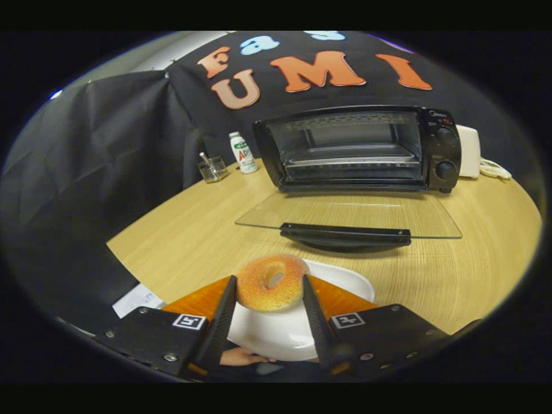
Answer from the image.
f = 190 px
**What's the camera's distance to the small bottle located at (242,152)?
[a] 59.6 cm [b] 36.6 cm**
a

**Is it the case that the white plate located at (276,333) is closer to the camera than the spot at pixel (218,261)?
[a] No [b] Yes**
b

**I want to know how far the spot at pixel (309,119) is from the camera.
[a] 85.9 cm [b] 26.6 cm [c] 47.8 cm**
b

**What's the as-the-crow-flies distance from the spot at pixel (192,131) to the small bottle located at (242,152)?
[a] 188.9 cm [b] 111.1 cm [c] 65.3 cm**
c

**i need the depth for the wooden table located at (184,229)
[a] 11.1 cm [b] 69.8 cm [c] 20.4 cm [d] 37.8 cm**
d

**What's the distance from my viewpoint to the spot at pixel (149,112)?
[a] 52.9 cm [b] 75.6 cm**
b

